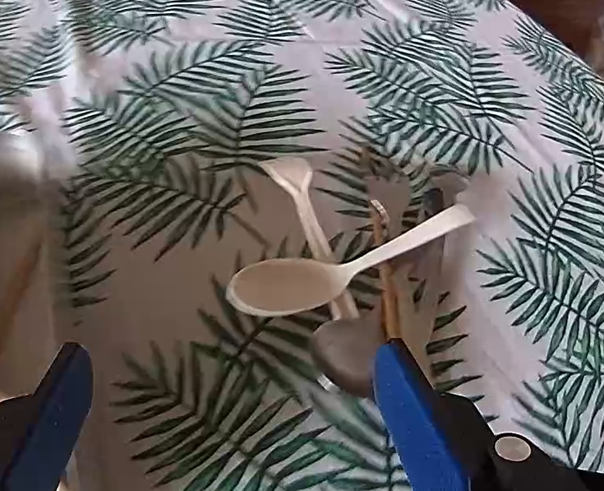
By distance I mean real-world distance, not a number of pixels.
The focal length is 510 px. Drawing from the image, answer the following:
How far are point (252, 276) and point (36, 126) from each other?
0.204m

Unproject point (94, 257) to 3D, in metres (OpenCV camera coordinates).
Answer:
(-0.111, 0.007, 0.255)

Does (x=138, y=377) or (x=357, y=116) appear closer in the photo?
(x=138, y=377)

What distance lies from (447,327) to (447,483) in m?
0.183

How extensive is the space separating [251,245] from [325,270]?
0.159ft

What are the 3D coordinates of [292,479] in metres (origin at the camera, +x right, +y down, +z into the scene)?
(-0.002, 0.101, 0.203)

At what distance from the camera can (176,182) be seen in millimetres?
294

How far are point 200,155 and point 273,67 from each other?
0.114m

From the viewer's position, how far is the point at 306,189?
0.978 ft

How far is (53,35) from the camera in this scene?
1.260 feet

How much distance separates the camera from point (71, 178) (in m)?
0.285

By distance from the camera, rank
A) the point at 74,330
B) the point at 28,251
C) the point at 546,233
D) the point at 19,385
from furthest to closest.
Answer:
the point at 546,233, the point at 28,251, the point at 74,330, the point at 19,385

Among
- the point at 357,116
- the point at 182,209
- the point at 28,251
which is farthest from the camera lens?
the point at 357,116

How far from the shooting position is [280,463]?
0.206m

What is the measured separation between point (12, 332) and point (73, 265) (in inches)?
1.97

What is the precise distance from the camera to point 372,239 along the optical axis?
0.286 metres

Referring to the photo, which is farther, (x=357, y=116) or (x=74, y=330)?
(x=357, y=116)

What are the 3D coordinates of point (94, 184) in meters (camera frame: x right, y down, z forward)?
(-0.124, -0.036, 0.284)

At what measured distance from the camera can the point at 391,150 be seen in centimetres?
33.3

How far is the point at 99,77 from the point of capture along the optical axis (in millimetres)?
347

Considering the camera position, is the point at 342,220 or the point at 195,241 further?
the point at 342,220

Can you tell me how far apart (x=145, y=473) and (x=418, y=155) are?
0.838 feet

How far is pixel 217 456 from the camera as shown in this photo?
20.4 cm
